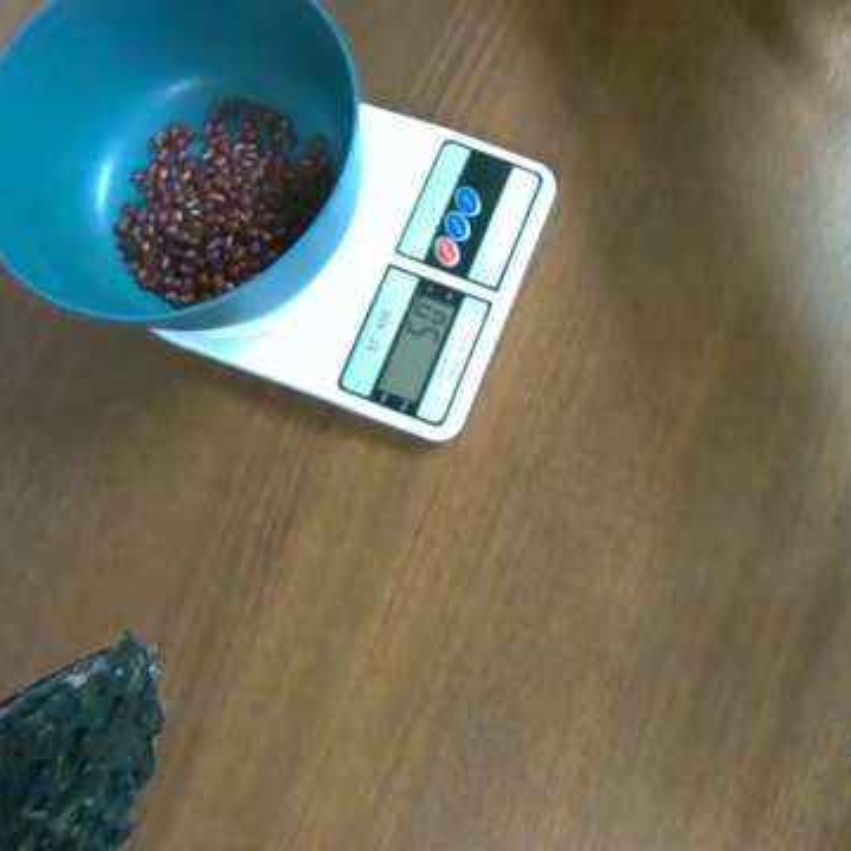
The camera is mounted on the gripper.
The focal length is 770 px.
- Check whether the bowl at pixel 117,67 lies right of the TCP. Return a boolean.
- false
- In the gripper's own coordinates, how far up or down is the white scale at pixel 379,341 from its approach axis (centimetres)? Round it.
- down 6 centimetres
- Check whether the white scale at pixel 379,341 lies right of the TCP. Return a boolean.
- false
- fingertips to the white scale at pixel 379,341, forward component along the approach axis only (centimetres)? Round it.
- 28 centimetres
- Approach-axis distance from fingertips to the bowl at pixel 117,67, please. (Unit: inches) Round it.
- 13 inches
